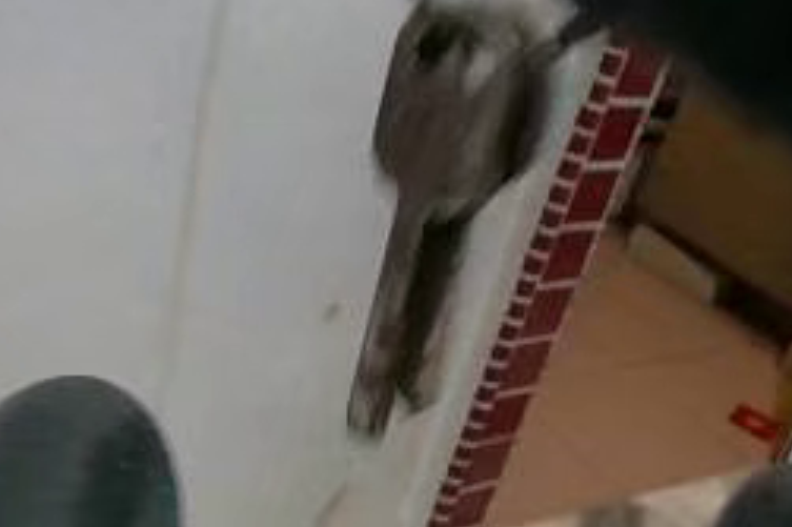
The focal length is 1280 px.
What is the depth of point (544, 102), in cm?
13.5
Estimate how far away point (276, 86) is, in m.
0.750
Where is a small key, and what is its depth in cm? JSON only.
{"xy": [462, 93], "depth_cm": 13.1}
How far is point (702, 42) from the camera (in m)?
0.122
